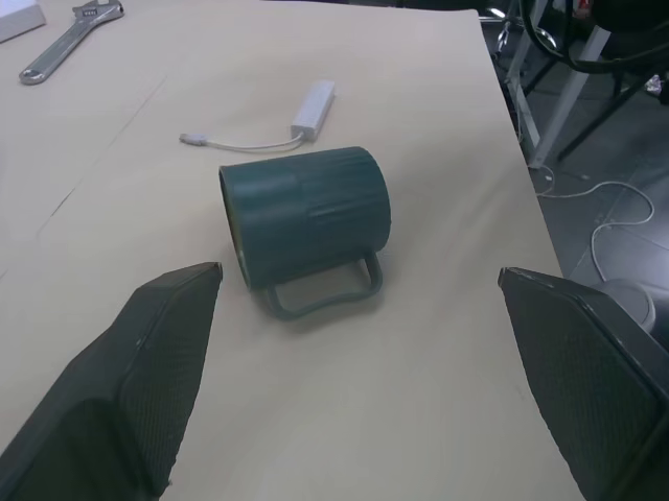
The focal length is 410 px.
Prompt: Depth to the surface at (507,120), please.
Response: Around 432 mm.

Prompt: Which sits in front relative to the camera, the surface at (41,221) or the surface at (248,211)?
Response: The surface at (248,211).

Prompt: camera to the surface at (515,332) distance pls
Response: Around 94 mm.

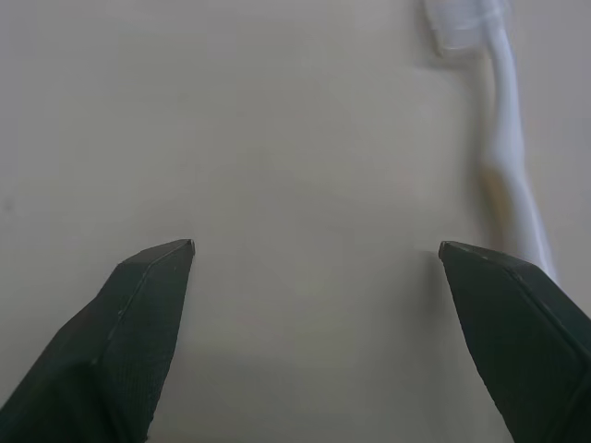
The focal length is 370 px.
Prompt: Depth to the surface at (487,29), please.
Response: Around 114 mm.

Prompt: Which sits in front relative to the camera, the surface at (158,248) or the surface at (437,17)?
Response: The surface at (158,248).

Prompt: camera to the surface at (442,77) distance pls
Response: Around 116 mm.

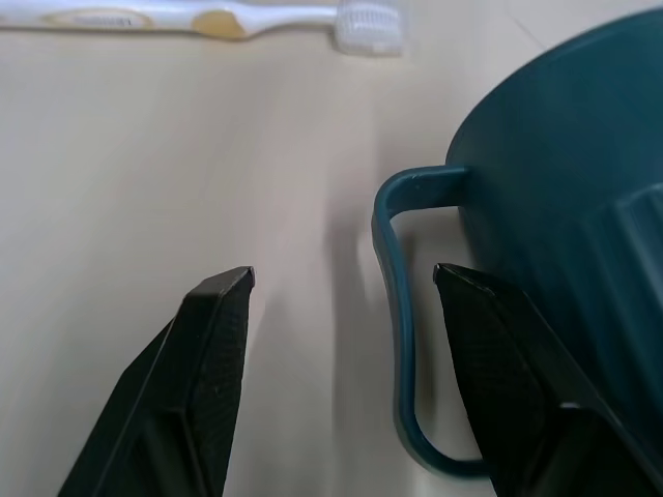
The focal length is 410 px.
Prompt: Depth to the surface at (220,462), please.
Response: Around 71 mm.

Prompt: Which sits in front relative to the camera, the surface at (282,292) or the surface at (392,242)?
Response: The surface at (392,242).

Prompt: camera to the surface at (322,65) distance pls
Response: Around 187 mm.

